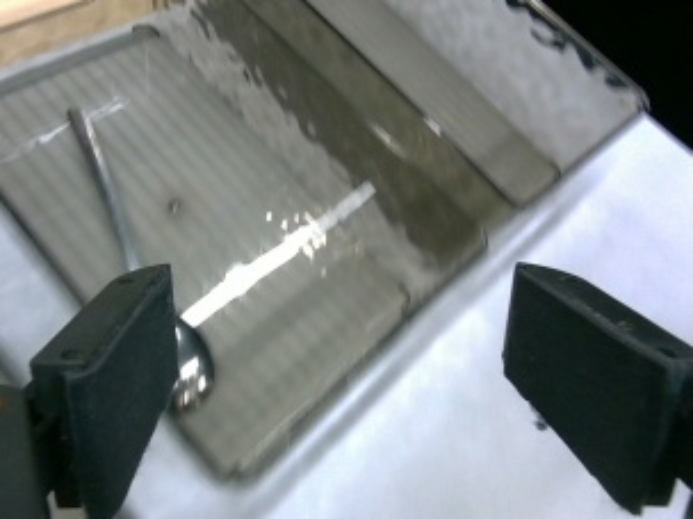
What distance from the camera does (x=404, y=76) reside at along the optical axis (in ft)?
1.241

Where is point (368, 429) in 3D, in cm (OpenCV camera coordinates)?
(1.0, 8.7, 25.4)

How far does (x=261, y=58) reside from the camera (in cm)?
32.9

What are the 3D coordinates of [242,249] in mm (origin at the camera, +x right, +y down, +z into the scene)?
(-58, -6, 273)

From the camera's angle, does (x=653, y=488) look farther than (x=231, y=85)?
No

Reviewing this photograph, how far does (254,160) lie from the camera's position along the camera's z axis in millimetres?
301

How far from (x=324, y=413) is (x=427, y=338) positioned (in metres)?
0.076

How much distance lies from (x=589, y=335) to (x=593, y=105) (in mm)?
315

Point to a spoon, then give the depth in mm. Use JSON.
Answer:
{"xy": [119, 219], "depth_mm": 258}

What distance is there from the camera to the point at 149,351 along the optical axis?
0.080m

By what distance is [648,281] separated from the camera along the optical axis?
1.187ft

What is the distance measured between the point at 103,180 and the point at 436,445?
23.0 centimetres

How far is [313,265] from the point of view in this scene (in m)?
0.283

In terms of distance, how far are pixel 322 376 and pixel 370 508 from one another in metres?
0.066

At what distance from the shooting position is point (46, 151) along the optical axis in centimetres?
26.2

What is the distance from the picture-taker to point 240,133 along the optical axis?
0.307 metres

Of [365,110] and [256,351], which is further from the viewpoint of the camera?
[365,110]

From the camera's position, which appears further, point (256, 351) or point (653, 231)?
point (653, 231)
